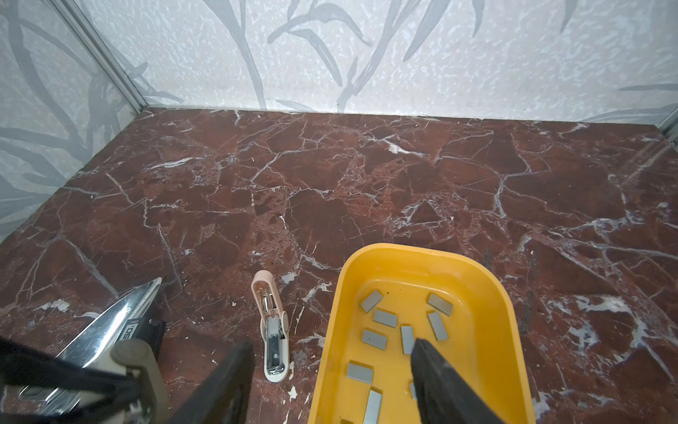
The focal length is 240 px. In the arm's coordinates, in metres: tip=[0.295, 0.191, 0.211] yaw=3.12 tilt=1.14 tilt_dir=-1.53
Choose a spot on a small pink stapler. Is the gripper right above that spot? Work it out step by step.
Small pink stapler: pixel (273, 330)
Spot straight below the gripper: (354, 390)
Gap right in the image ≈ -0.090 m
Gap up in the image ≈ 0.054 m
Image right, in the arm's axes = (cos(yaw), sin(yaw)) = (cos(3.12), sin(3.12)) = (-1.000, 0.022)
Image up, in the arm's axes = (-sin(yaw), cos(yaw)) = (-0.022, -1.000)
Move = gap right × image right + gap up × image up = -0.090 × (-1.000, 0.022) + 0.054 × (-0.022, -1.000) = (0.089, -0.056) m
Target = tip + move = (0.295, 0.191) + (0.089, -0.056) = (0.384, 0.135) m
Length of the move = √(0.089² + (-0.056)²) = 0.105 m
Lined up (within 0.02 m)? 0.105 ≥ 0.02, so no
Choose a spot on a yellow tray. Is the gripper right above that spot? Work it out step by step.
Yellow tray: pixel (422, 251)
Spot straight below the gripper: (354, 390)
Gap right in the image ≈ 0.085 m
Gap up in the image ≈ 0.112 m
Image right, in the arm's axes = (cos(yaw), sin(yaw)) = (cos(3.12), sin(3.12)) = (-1.000, 0.022)
Image up, in the arm's axes = (-sin(yaw), cos(yaw)) = (-0.022, -1.000)
Move = gap right × image right + gap up × image up = 0.085 × (-1.000, 0.022) + 0.112 × (-0.022, -1.000) = (-0.087, -0.110) m
Target = tip + move = (0.295, 0.191) + (-0.087, -0.110) = (0.208, 0.081) m
Length of the move = √((-0.087)² + (-0.110)²) = 0.140 m
Lined up (within 0.02 m)? 0.140 ≥ 0.02, so no
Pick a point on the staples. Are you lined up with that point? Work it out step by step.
Staples: pixel (385, 318)
Spot straight below the gripper: (354, 390)
Gap right in the image ≈ 0.041 m
Gap up in the image ≈ 0.064 m
Image right, in the arm's axes = (cos(yaw), sin(yaw)) = (cos(3.12), sin(3.12)) = (-1.000, 0.022)
Image up, in the arm's axes = (-sin(yaw), cos(yaw)) = (-0.022, -1.000)
Move = gap right × image right + gap up × image up = 0.041 × (-1.000, 0.022) + 0.064 × (-0.022, -1.000) = (-0.042, -0.063) m
Target = tip + move = (0.295, 0.191) + (-0.042, -0.063) = (0.253, 0.128) m
Length of the move = √((-0.042)² + (-0.063)²) = 0.076 m
Lined up (within 0.02 m)? 0.076 ≥ 0.02, so no
